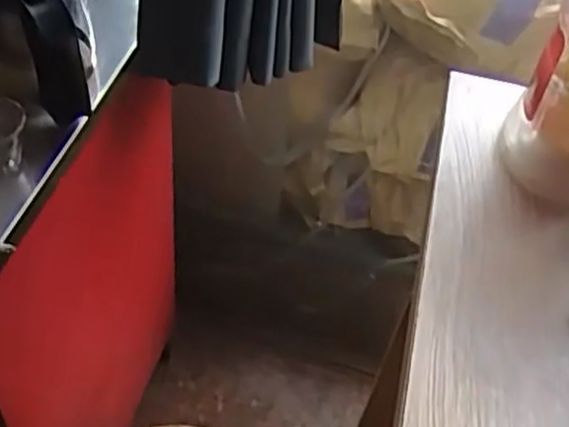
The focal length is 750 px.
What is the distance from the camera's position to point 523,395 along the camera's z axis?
1.400 ft

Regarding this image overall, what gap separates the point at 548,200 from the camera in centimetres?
53.7

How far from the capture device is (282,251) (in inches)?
52.12

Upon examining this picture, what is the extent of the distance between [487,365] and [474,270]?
73mm

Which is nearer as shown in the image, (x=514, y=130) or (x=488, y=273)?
(x=488, y=273)

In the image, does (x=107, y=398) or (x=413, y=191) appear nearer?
(x=107, y=398)

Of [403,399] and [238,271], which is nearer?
[403,399]

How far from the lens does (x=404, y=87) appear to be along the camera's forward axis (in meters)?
1.32

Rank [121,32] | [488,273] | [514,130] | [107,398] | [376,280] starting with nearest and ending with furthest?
[488,273] → [514,130] → [121,32] → [107,398] → [376,280]

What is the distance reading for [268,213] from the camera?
137.3 cm

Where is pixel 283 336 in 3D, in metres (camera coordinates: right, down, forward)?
(-0.003, 0.210, 1.285)

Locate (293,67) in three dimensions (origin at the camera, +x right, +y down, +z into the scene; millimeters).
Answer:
(9, -146, 757)

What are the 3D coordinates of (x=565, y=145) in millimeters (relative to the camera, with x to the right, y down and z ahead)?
(190, -46, 519)

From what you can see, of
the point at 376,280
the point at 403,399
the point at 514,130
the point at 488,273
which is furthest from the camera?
the point at 376,280

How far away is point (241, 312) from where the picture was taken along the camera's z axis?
4.243ft

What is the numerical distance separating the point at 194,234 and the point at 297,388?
0.32m

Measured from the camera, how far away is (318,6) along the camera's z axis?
0.71 meters

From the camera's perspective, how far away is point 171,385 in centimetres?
122.3

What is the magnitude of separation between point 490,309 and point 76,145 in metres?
0.34

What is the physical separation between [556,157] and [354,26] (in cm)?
64.8

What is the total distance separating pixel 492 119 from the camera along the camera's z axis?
1.877 feet

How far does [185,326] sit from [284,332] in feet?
0.56

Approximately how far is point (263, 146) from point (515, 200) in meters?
0.63
